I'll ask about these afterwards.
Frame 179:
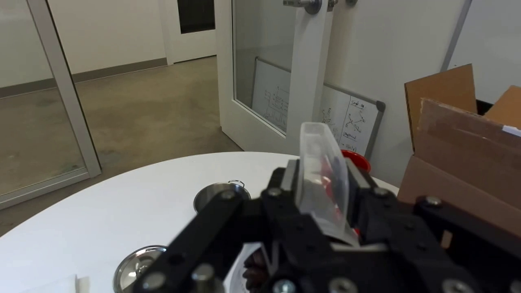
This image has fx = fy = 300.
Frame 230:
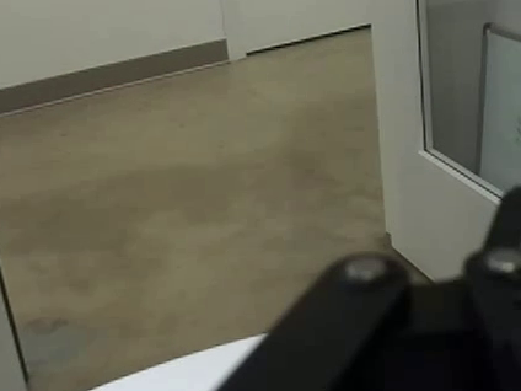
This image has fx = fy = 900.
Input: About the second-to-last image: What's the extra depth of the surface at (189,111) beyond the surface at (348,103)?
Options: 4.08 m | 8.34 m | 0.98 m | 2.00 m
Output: 0.98 m
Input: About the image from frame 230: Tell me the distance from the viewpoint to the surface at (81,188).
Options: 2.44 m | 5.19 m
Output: 2.44 m
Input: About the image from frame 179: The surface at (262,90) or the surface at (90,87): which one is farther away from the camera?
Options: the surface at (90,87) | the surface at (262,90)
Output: the surface at (90,87)
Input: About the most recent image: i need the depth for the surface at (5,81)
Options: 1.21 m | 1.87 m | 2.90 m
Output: 2.90 m
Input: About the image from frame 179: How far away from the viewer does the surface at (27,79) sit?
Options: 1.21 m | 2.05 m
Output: 1.21 m
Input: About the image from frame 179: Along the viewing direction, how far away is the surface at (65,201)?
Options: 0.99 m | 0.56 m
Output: 0.56 m
